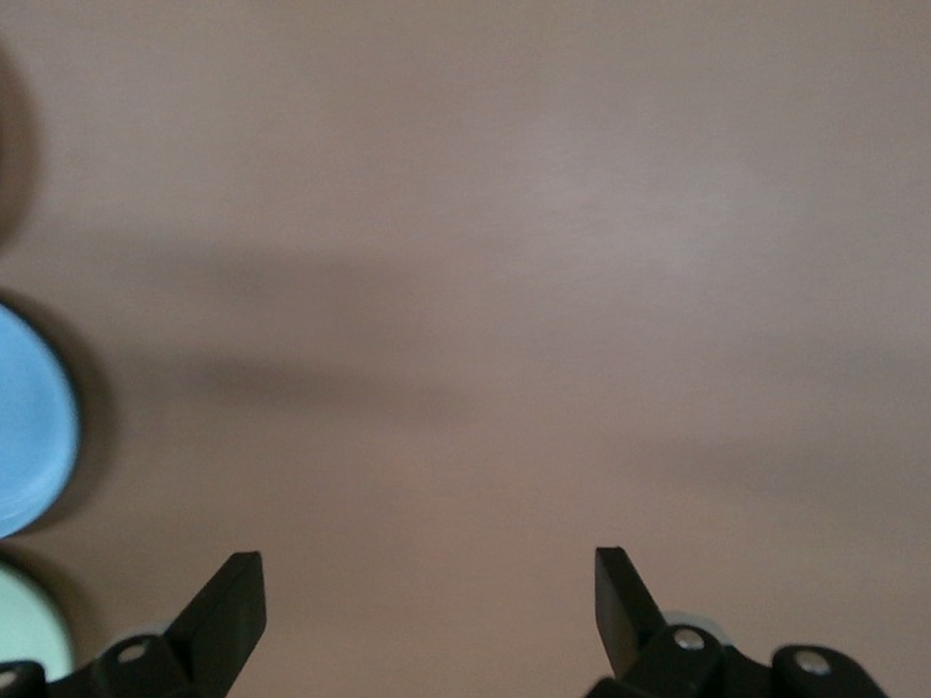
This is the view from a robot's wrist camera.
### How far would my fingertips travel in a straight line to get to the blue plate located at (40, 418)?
0.395 m

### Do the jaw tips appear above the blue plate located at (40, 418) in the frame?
no

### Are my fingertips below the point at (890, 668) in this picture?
no

